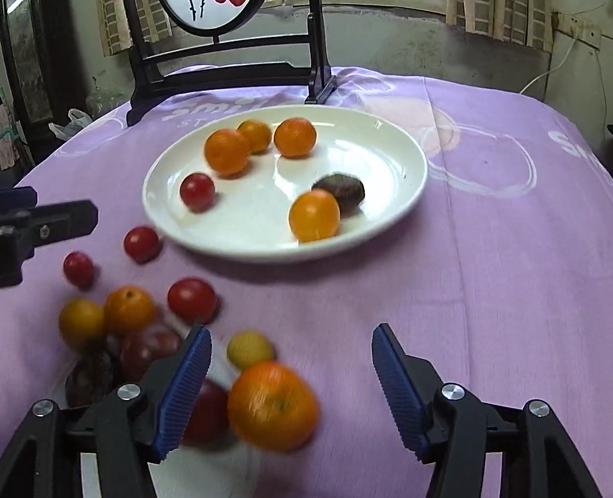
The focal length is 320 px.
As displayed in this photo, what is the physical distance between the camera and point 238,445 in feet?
0.45

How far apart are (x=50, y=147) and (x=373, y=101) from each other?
5.717 ft

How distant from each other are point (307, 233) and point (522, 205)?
0.21 metres

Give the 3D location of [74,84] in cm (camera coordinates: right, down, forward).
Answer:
(-116.3, -83.9, 111.4)

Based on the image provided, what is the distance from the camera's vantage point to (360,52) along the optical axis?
90.8 centimetres

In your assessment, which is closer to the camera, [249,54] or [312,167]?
[312,167]

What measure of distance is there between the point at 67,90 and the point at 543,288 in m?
1.82

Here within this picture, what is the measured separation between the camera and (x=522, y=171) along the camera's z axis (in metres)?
0.28

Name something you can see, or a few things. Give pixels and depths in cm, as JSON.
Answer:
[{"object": "blurred orange", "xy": [273, 405], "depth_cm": 12.3}, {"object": "white plate", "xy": [389, 141], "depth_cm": 30.2}]

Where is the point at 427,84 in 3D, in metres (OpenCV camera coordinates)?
(0.205, -0.274, 0.452)

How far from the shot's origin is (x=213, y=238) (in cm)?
23.8

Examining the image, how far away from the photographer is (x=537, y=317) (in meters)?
0.17

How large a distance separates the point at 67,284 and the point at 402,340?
10.72 inches

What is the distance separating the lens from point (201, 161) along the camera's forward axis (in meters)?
0.32

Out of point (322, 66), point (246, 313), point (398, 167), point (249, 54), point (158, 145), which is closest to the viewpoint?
point (246, 313)

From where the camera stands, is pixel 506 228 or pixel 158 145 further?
pixel 158 145

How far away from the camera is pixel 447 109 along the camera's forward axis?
0.38 metres

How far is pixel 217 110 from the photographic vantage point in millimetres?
446
